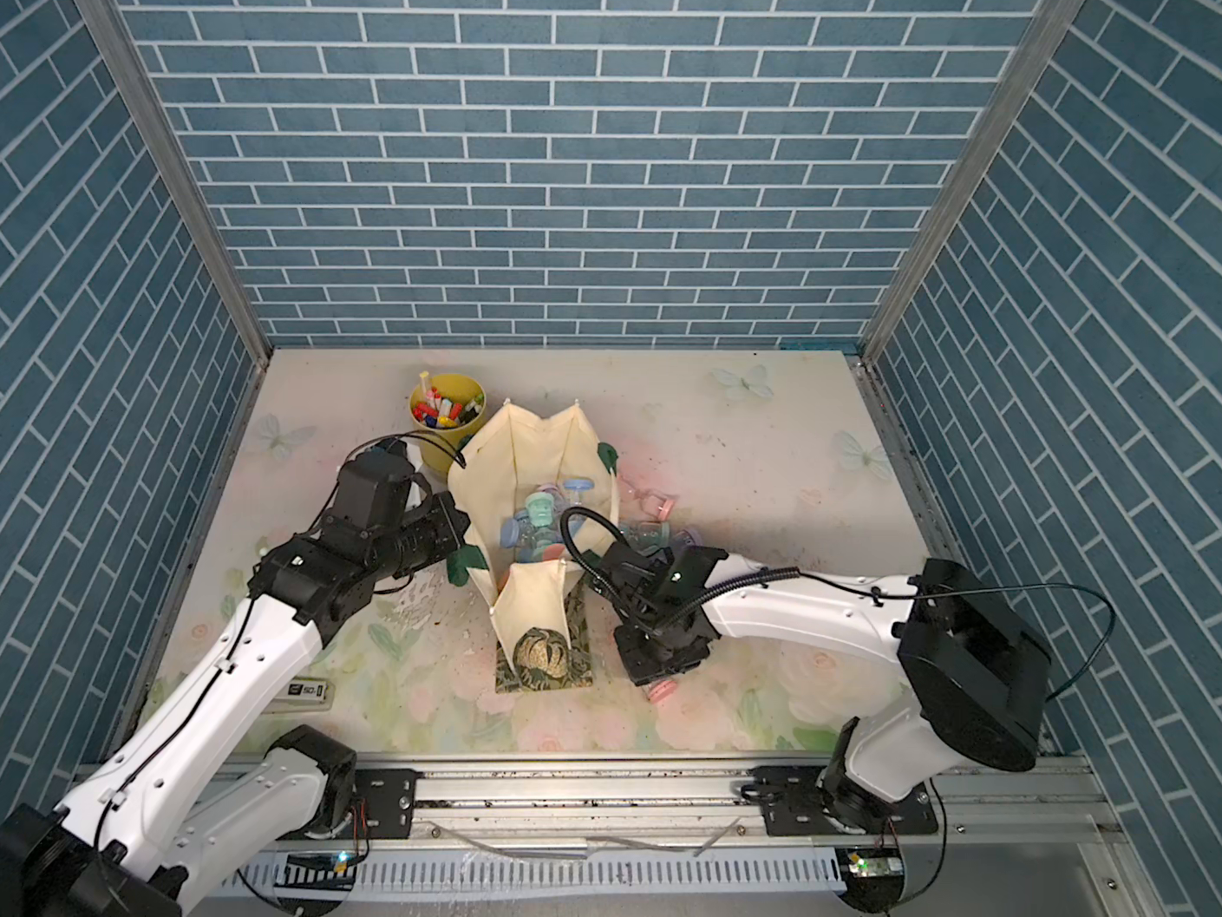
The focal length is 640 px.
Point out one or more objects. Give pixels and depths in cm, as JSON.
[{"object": "aluminium rail base", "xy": [400, 834], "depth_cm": 73.0}]
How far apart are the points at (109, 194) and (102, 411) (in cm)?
28.5
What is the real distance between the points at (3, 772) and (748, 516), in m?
0.975
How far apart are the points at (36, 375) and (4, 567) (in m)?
0.208
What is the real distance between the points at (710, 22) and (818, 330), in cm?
63.2
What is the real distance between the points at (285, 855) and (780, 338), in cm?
113.9
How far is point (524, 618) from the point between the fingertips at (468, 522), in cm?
13.3
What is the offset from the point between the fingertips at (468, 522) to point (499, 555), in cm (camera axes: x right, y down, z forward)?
2.9, 7.3, 14.1
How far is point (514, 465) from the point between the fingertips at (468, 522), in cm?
20.6
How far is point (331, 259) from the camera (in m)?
1.112
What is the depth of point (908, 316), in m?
1.173
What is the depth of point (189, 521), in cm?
103.7
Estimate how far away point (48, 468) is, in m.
0.726
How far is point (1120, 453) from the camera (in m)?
0.734
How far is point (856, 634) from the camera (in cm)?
49.2
